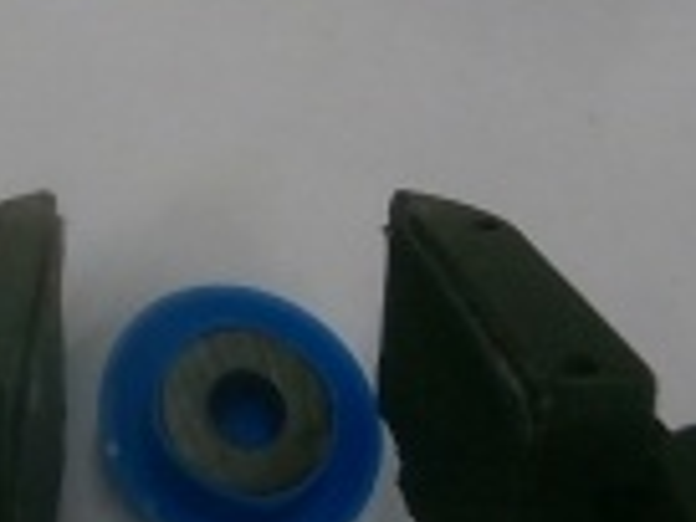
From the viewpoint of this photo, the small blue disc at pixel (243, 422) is 9.3 centimeters away.
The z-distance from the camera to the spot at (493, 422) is 7.8 centimeters.
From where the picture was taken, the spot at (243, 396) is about 9.4 centimeters away.
